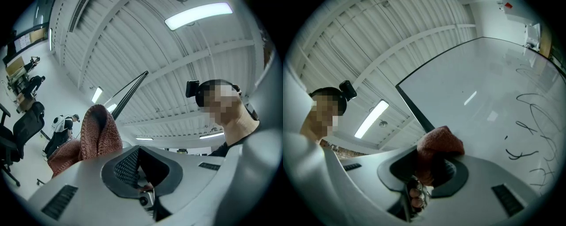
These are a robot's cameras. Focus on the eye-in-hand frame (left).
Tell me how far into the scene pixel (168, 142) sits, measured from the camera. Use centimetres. 348.3 centimetres.
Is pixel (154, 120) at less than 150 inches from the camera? Yes.
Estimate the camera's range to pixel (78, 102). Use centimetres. 256.2 centimetres.
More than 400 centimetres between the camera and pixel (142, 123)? No.
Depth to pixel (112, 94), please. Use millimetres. 2390 millimetres.
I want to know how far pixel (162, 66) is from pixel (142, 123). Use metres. 2.309 metres.
